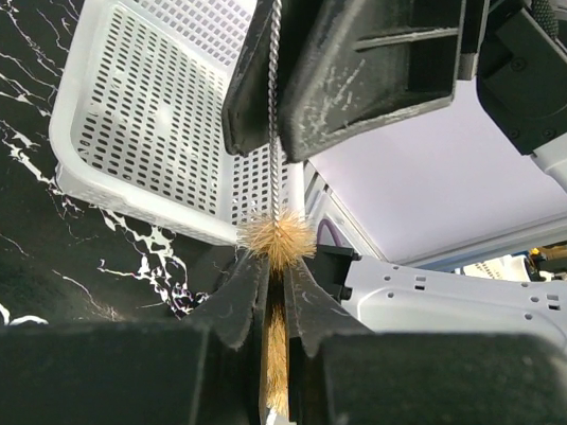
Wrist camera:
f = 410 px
**Question:** Tell me the distance from the viewpoint to pixel <295, 260>. Report lengths in mm. Digits only.
**Answer:** 132

**Question:** I'd like the distance from the camera to pixel <415, 53>. Report lengths in mm. Digits only.
**Answer:** 140

**Question:** depth of pixel <31, 302>
Report lengths in mm. Digits only.
**Answer:** 331

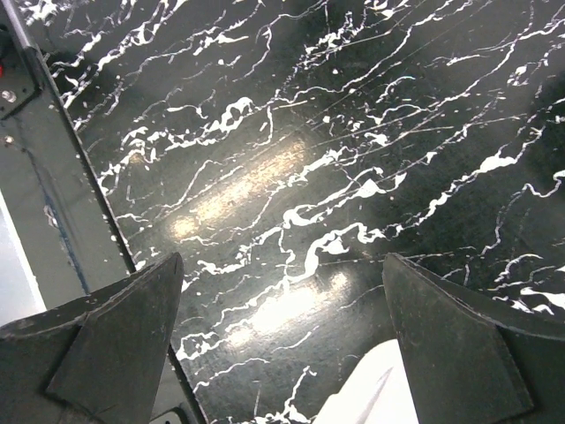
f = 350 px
**Question:** Tell me the distance from the viewpoint to pixel <416, 100>. Report lengths in mm. Digits only.
**Answer:** 319

**Question:** I'd like the distance from the camera to pixel <459, 135>. Report lengths in mm. Digits only.
**Answer:** 306

**Question:** depth of pixel <477, 235>
Report lengths in mm. Digits only.
**Answer:** 296

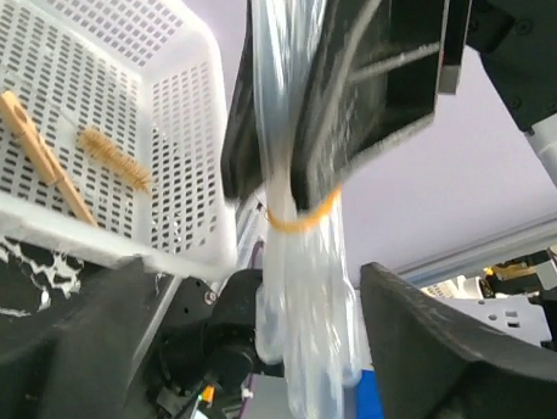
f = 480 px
**Question:** Tell me the distance from the viewpoint to pixel <68, 418>. Report lengths in mm. Digits only.
**Answer:** 88

**Question:** I'd like the distance from the camera to pixel <507, 62>. Report lengths in mm. Digits only.
**Answer:** 216

**Question:** depth of pixel <483, 122>
Report lengths in mm. Digits only.
**Answer:** 594

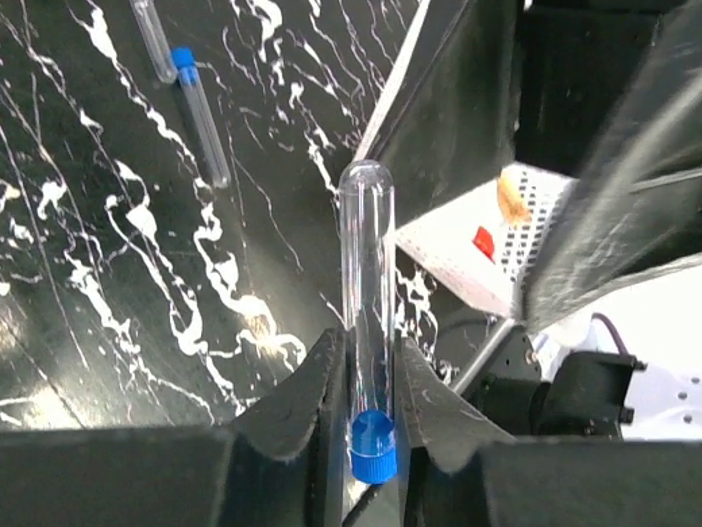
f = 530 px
**Question:** Tell me the distance from the viewpoint to pixel <280, 100>. Report lengths in mm. Digits only.
**Answer:** 395

**Question:** I'd like the distance from the camera to pixel <250, 66>. Report lengths in mm. Digits only.
**Answer:** 382

**Question:** depth of pixel <305, 64>
Report lengths in mm. Digits only.
**Answer:** 415

